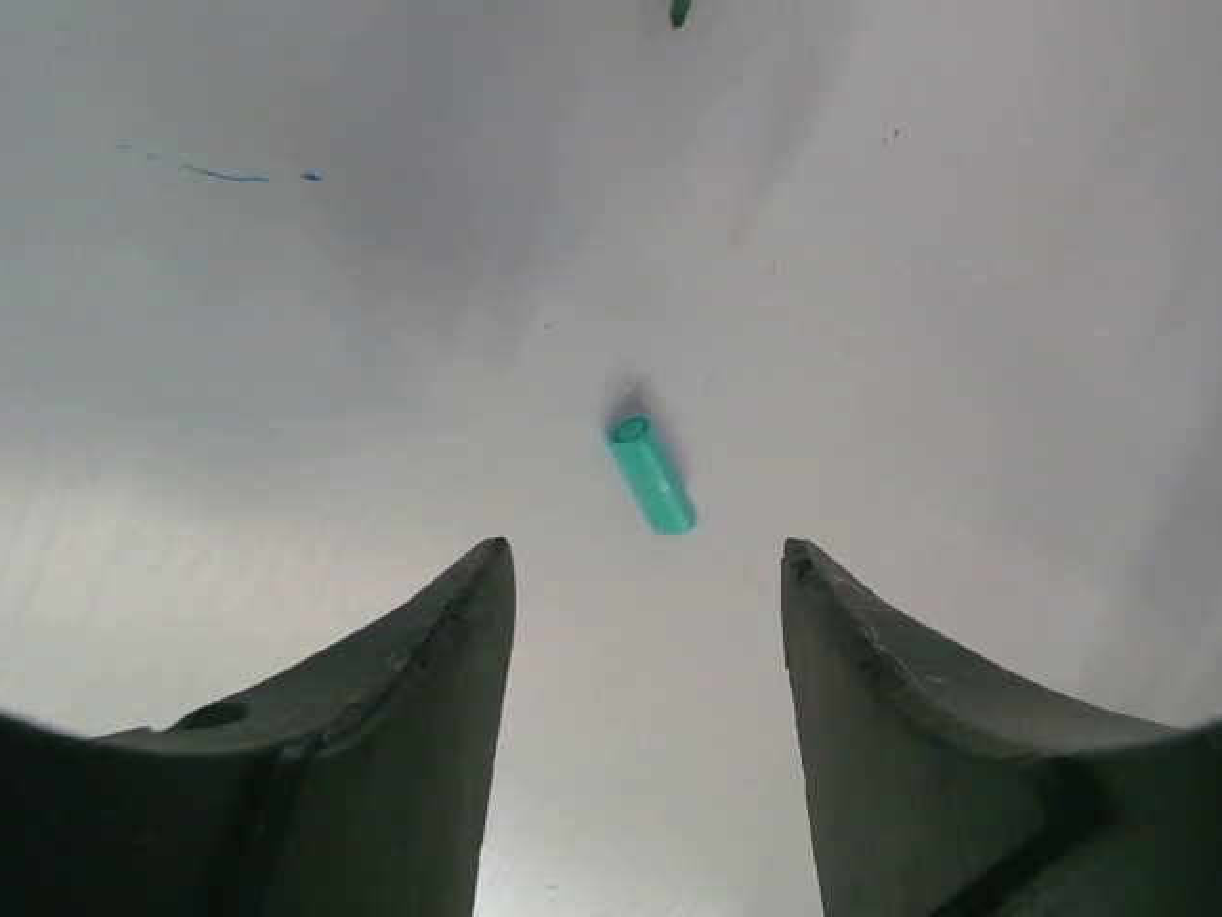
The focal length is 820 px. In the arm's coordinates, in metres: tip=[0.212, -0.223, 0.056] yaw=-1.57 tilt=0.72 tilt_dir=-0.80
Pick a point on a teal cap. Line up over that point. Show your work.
Teal cap: at (648, 469)
Where the gripper would land: (533, 468)
Gap right in the image ≈ 0.027 m
Gap up in the image ≈ -0.004 m
Image right, in the arm's axes = (cos(yaw), sin(yaw)) = (cos(-1.57), sin(-1.57)) = (0.001, -1.000)
Image up, in the arm's axes = (-sin(yaw), cos(yaw)) = (1.000, 0.001)
Move = gap right · image right + gap up · image up = 0.027 · (0.001, -1.000) + (-0.004) · (1.000, 0.001) = (-0.004, -0.027) m
Target = tip + move = (0.212, -0.223) + (-0.004, -0.027) = (0.208, -0.250) m
Length of the move = √((-0.004)² + (-0.027)²) = 0.027 m
Lined up before the move (within 0.02 m)? 0.027 ≥ 0.02, so no
